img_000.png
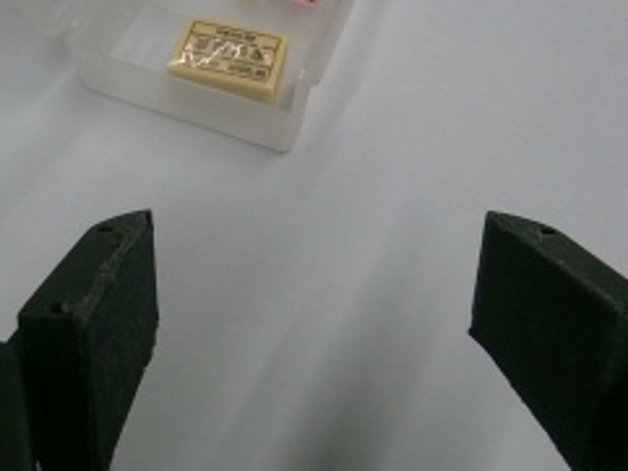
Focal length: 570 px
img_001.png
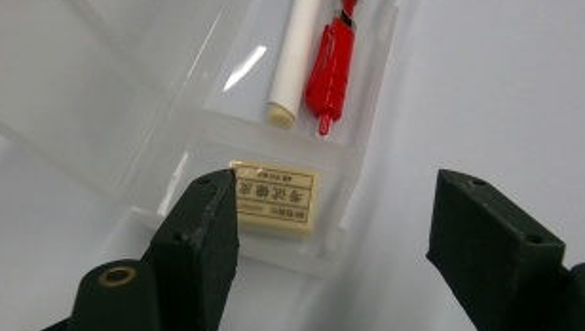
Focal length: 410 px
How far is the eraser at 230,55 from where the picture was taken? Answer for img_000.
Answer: 16.9 cm
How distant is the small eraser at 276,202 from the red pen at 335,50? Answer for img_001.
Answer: 7.5 cm
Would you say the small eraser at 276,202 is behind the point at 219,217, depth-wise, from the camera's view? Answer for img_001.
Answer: yes
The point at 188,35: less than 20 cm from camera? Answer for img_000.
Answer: yes
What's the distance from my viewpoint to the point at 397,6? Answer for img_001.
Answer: 20.5 cm
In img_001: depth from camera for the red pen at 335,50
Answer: 17.9 cm
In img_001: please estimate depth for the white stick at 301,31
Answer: 18.2 cm
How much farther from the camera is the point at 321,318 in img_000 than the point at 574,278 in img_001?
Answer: 8.5 cm
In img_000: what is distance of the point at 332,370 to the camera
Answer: 14.5 cm
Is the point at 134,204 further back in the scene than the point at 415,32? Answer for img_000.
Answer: no
